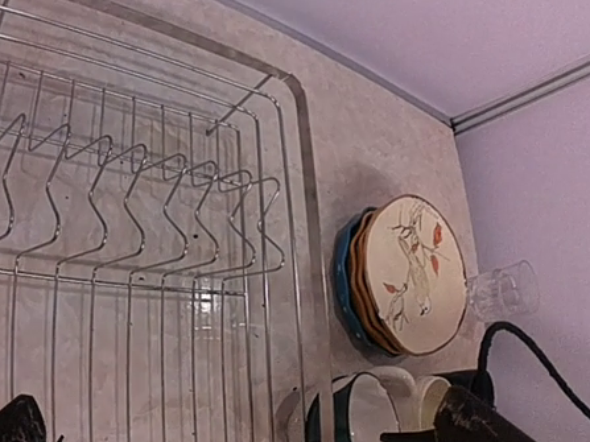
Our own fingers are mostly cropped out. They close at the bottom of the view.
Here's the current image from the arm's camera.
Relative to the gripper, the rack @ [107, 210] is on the left.
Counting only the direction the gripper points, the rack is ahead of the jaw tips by 284 mm.
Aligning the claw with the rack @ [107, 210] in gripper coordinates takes 108 mm left and 100 mm down.
